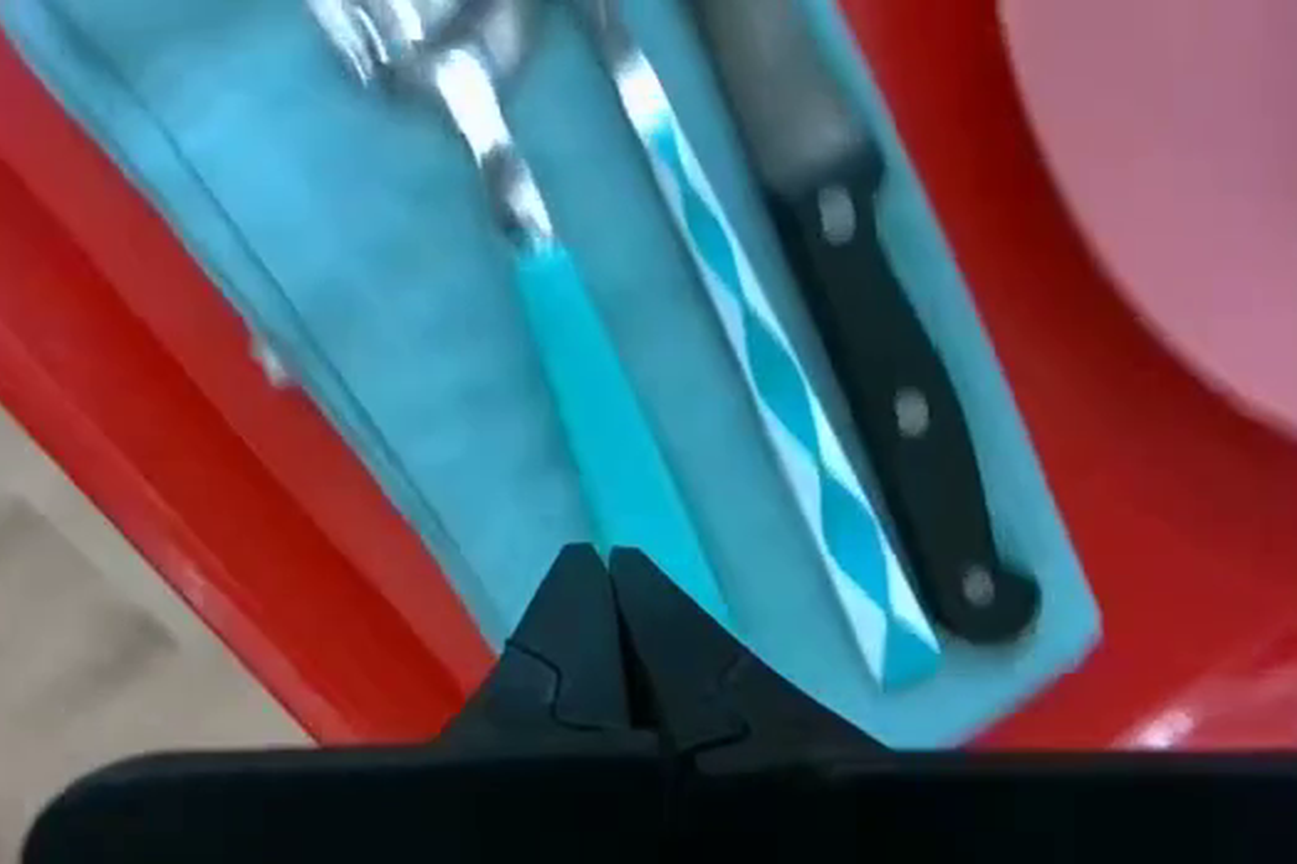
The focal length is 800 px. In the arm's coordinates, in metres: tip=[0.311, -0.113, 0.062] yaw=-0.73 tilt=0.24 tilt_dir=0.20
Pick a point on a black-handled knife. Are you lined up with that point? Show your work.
Black-handled knife: at (862, 295)
Going straight down, the gripper lands at: (556, 503)
Gap right in the picture ≈ 0.061 m
Gap up in the picture ≈ 0.041 m
Picture right, in the arm's axes = (cos(yaw), sin(yaw)) = (cos(-0.73), sin(-0.73)) = (0.745, -0.667)
Picture up, in the arm's axes = (-sin(yaw), cos(yaw)) = (0.667, 0.745)
Move = gap right × picture right + gap up × picture up = 0.061 × (0.745, -0.667) + 0.041 × (0.667, 0.745) = (0.073, -0.010) m
New position = tip + move = (0.311, -0.113) + (0.073, -0.010) = (0.384, -0.123) m
Length of the move = √(0.073² + (-0.010)²) = 0.074 m
Lined up (within 0.02 m)? 0.074 ≥ 0.02, so no
